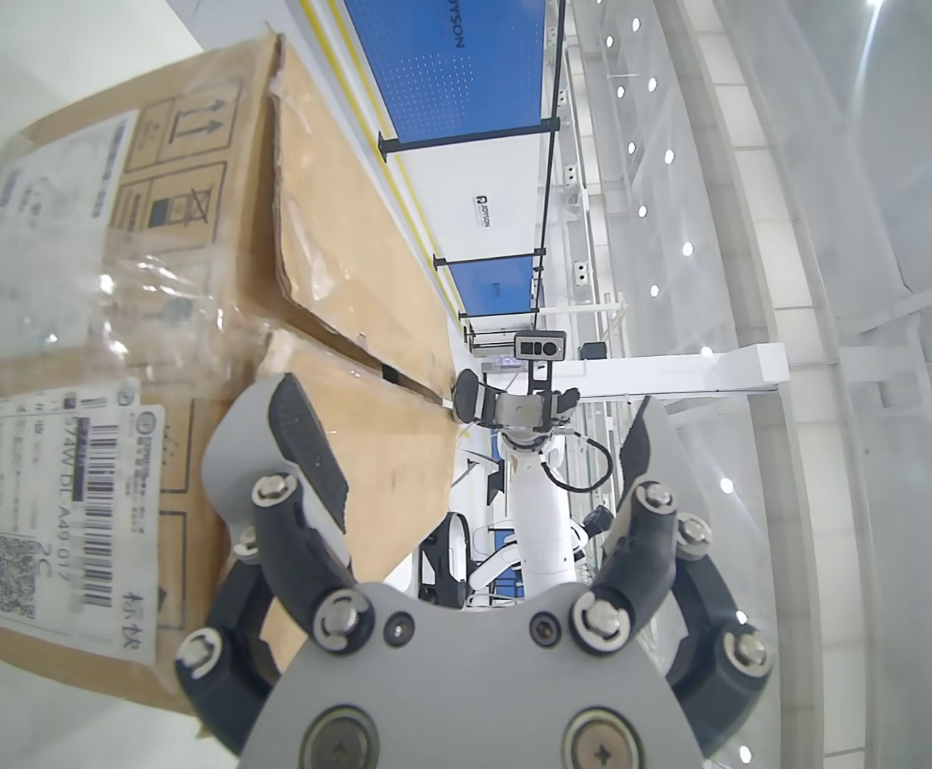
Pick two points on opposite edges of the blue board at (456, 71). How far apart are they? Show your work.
Actual size ≈ 91.9 cm
Endpoints: (372, 71), (542, 71)
Apparent size = 542 - 372 = 170 px
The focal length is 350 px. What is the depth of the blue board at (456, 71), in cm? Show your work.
Distance = focal length × actual size / apparent size = 350 × 91.9 / 170 = 189.2 cm
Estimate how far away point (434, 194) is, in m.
2.688
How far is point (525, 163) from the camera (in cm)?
241.7
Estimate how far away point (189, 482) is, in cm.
10.3
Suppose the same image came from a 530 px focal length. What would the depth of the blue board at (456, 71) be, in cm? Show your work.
Distance = focal length × actual size / apparent size = 530 × 91.9 / 170 = 286.5 cm
